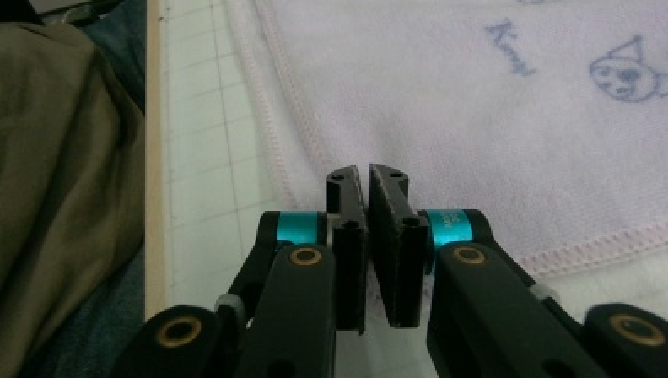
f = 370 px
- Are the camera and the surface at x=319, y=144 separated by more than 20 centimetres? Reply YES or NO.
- NO
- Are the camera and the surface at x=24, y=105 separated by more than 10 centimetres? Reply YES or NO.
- YES
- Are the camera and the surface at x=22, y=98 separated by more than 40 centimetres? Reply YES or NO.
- NO
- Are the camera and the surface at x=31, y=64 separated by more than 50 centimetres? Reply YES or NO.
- NO
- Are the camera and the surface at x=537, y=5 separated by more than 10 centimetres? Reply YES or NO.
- YES
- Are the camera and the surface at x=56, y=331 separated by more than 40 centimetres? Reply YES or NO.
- NO
